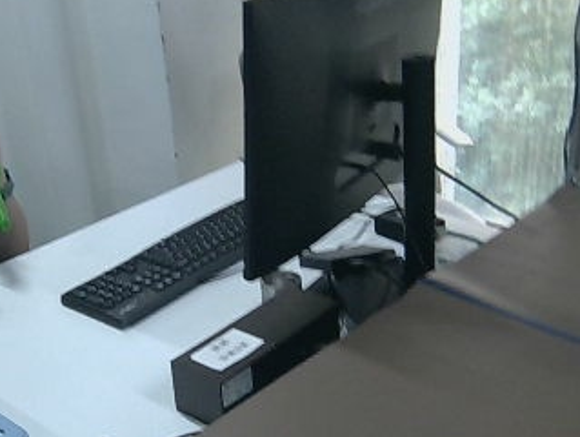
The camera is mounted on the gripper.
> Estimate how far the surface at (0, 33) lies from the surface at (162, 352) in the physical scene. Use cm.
roughly 183.5 centimeters
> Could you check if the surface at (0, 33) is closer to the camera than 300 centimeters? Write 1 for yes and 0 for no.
1
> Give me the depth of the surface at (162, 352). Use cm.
It's about 106.4 centimeters away.
